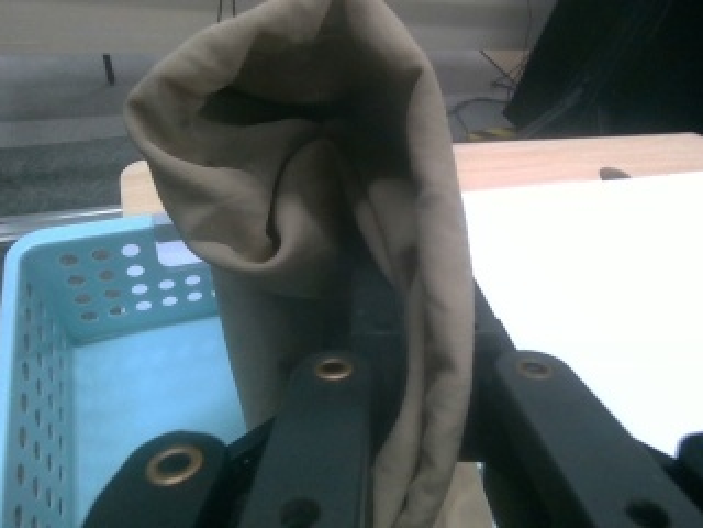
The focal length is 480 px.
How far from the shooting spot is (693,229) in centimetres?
50.3

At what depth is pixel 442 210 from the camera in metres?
0.08

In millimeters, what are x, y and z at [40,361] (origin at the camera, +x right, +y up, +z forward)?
(-151, -47, 233)

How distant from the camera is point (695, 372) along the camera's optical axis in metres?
0.37

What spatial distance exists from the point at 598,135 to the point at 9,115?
1.82 metres

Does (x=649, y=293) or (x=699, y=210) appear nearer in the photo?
(x=649, y=293)

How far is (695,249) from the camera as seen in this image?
18.91 inches

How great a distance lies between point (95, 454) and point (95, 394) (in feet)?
0.12

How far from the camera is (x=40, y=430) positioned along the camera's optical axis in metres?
0.21

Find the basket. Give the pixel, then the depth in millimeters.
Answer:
[38, 331], 238 millimeters

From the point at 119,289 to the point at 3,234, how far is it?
1.06 m

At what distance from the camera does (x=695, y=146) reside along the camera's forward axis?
2.228ft

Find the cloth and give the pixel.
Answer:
[310,166]

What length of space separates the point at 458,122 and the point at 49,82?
1399 mm

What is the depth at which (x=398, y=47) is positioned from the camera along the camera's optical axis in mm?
83

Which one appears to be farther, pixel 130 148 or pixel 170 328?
pixel 130 148

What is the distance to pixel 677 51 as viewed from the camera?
4.534ft

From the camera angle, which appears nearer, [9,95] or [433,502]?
[433,502]

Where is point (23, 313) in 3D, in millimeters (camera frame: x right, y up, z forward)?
(-152, -23, 222)
